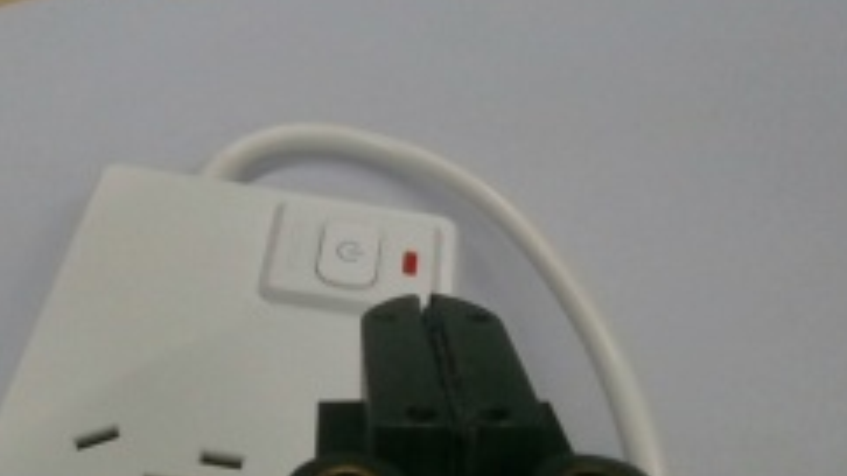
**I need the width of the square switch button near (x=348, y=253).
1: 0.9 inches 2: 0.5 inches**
2

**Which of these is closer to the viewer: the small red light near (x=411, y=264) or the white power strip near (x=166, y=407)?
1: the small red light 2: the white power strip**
2

